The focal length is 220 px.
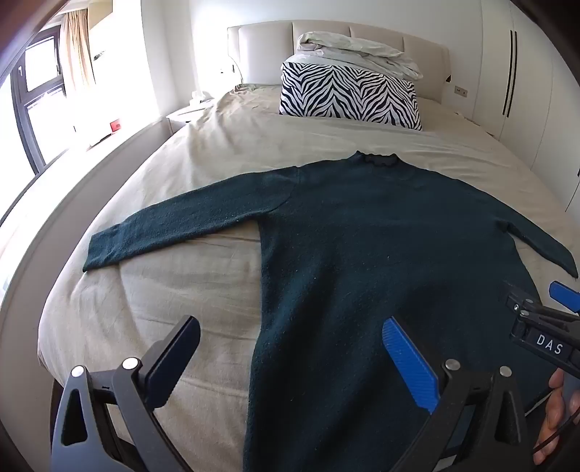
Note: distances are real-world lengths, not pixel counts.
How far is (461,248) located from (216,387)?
15.43 inches

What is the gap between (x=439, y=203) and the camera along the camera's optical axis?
35.4cm

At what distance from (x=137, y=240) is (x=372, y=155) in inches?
20.47

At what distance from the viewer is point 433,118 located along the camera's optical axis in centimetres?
87.1

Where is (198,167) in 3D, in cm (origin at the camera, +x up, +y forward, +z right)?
(19.3, 47.2, -21.9)

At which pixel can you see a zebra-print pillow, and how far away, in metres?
(348, 96), 0.718 metres

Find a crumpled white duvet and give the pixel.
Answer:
(359, 53)

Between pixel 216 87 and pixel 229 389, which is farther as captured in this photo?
pixel 216 87

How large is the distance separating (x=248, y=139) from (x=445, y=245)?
558mm

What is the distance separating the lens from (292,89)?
29.28 inches

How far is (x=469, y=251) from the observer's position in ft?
0.90

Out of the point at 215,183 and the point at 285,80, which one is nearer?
the point at 215,183

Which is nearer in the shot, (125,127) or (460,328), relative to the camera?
(460,328)

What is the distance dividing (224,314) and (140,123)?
6.648 ft

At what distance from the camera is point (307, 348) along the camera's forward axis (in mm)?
207

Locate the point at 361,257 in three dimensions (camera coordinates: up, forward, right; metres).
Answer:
(-0.011, 0.282, 0.095)

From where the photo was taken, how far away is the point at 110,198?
1020mm

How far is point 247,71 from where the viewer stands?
1.42m

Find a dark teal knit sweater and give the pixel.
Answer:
[363, 236]

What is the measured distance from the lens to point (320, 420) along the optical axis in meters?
0.16

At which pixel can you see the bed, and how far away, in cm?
(203, 174), 44.6 cm
